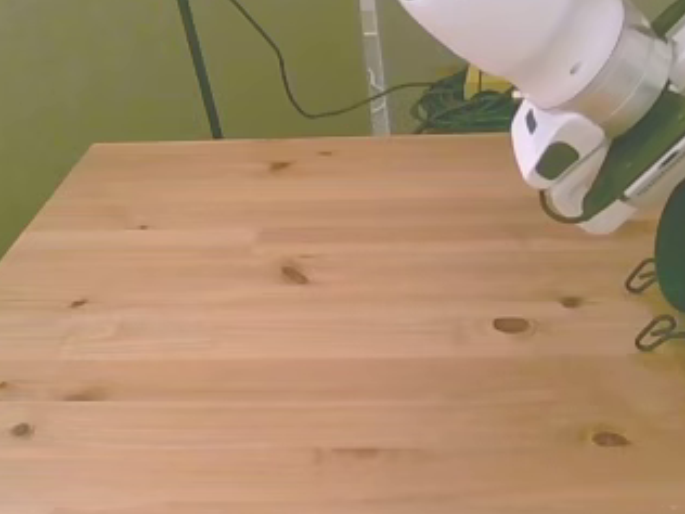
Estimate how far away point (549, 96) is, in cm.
52.1
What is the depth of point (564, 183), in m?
0.581
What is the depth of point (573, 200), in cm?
60.1
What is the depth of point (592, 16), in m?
0.502
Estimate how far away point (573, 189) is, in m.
0.596
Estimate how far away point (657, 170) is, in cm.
59.4
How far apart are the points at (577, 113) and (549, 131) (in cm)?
2.8
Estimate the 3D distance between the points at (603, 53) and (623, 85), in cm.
2.5
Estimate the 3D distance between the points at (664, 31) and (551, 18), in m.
0.093
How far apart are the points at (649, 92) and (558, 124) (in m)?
0.060
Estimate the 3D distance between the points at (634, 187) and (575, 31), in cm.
14.8
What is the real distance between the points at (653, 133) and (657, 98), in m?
0.037
